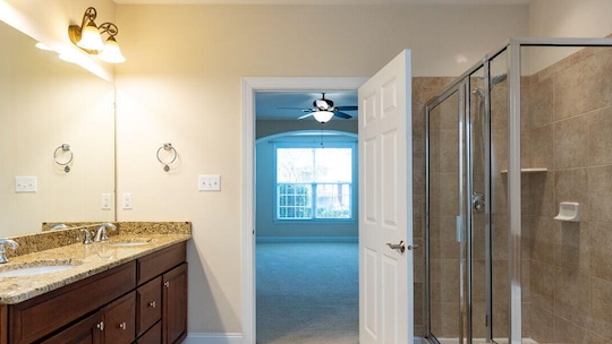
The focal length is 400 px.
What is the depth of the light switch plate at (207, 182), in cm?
298.0
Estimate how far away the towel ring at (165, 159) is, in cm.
298.4
